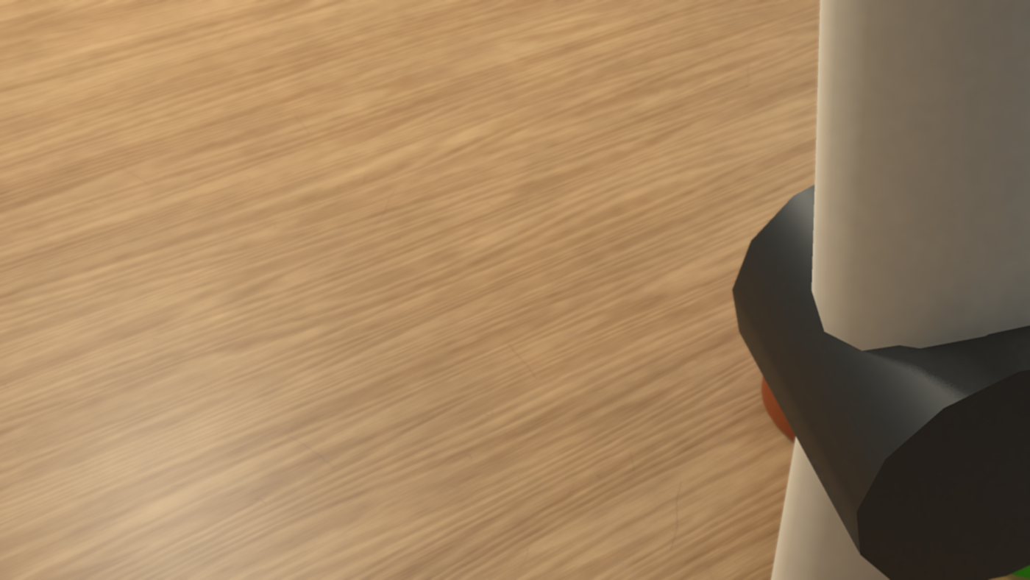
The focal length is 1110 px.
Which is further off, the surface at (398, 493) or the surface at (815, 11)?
the surface at (815, 11)

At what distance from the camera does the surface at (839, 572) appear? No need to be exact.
approximately 0.29 meters

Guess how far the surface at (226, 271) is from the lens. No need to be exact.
approximately 0.60 meters

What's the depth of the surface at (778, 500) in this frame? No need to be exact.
approximately 0.47 meters

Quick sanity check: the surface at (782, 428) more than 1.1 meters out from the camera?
no

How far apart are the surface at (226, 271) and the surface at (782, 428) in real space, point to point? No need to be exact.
approximately 0.30 meters

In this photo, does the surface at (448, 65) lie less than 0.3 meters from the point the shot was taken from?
no

